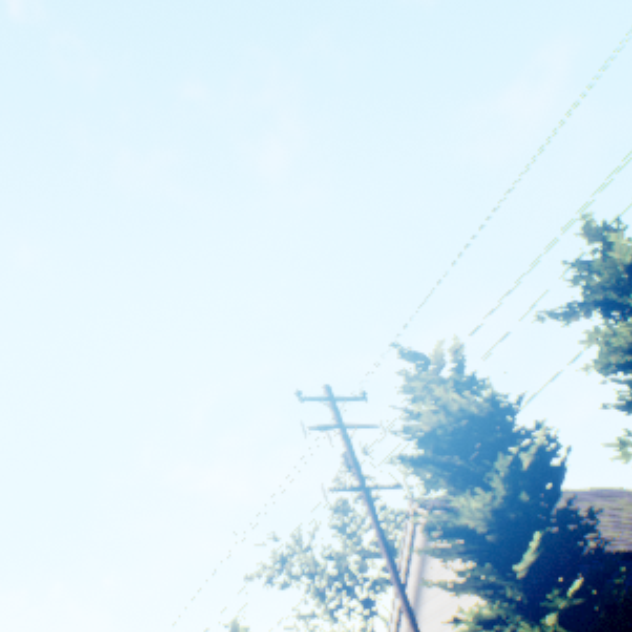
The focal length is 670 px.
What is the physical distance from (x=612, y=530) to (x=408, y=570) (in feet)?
23.6

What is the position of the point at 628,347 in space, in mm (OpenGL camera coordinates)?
(5104, -596, -12413)

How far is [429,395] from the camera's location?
58.6 feet

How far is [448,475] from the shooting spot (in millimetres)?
16558

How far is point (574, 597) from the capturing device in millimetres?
13885

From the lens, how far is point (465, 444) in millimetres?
16463

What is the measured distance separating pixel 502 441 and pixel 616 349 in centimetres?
456

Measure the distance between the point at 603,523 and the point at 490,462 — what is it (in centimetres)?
1024

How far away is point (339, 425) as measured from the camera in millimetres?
17299

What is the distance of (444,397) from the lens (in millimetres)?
16178

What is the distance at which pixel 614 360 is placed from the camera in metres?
12.9

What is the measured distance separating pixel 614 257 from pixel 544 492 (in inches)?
223

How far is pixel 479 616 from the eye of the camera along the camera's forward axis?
1418cm

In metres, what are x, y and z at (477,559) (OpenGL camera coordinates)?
(3.50, -5.56, -15.77)

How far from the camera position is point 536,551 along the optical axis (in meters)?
14.3

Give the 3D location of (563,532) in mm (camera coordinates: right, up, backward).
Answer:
(4903, -4492, -14638)
